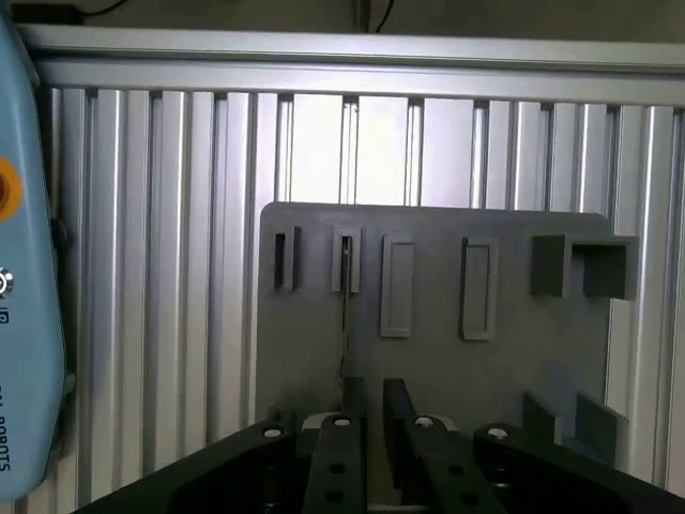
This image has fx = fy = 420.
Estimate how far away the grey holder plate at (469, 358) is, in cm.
25.1
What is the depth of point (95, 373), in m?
0.260
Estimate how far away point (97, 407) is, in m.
0.260
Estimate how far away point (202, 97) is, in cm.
25.6
